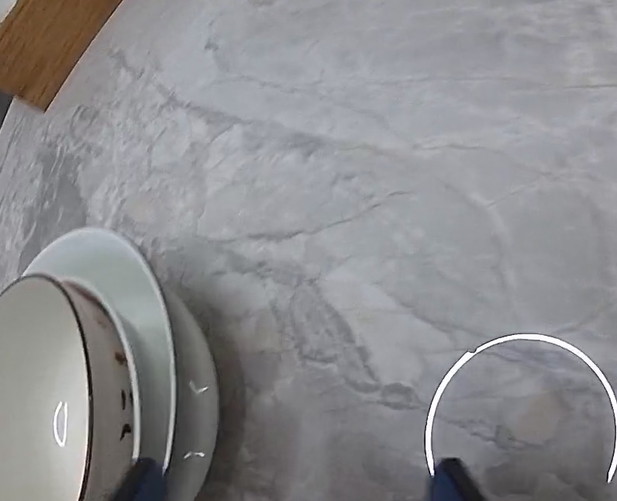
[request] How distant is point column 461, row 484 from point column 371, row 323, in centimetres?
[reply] 9.2
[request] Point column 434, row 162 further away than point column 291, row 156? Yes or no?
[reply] No.
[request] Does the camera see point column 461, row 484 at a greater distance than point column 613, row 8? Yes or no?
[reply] No.
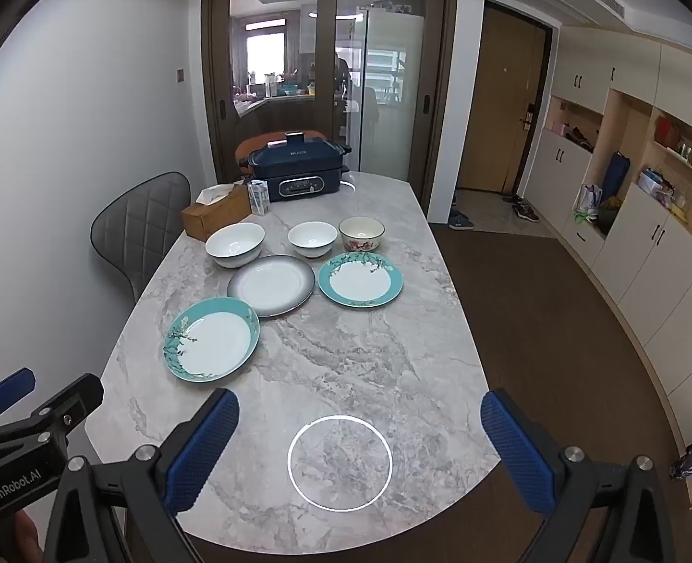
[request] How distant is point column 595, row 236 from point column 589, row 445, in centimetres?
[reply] 179.9
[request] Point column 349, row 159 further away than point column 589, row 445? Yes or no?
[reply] Yes.
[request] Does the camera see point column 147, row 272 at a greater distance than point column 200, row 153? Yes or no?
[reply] No.
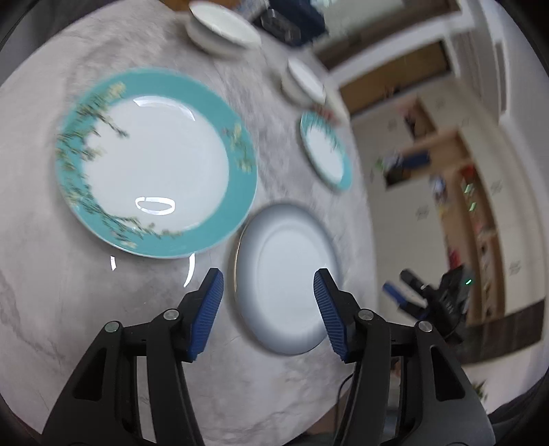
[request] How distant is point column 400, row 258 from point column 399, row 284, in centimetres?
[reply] 29.0
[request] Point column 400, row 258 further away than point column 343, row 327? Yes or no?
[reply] Yes.
